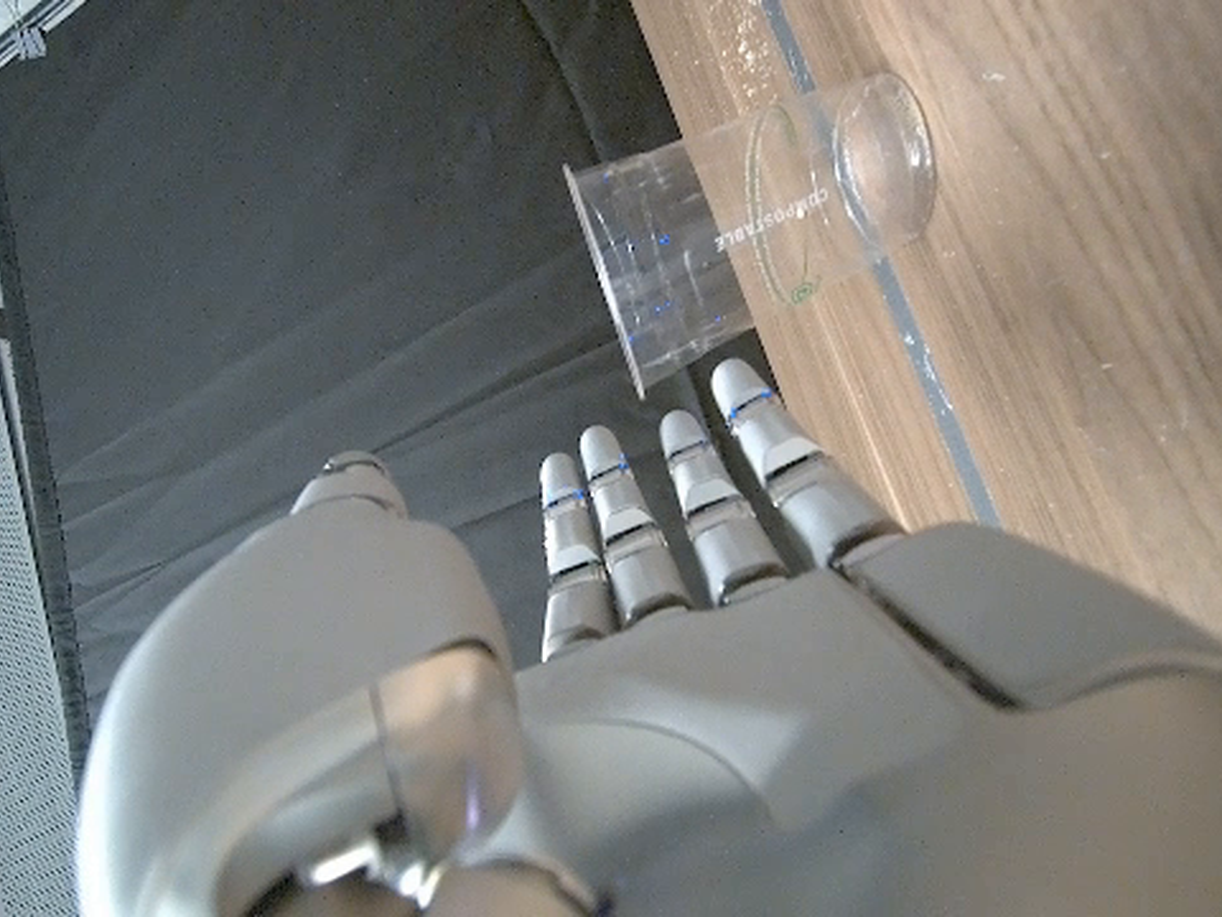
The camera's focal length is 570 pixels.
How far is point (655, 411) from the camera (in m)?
0.548
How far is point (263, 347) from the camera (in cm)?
65.5
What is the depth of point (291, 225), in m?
0.665
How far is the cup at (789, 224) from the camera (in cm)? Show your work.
Actual size ≈ 12.6 cm
Edge pixels: (601, 282), (932, 180)
Size in pixels = √((932 − 601)² + (282 − 180)²) = 346 px
Depth = focal length × actual size ÷ size in pixels = 570 × 12.6 ÷ 346 = 20.8 cm
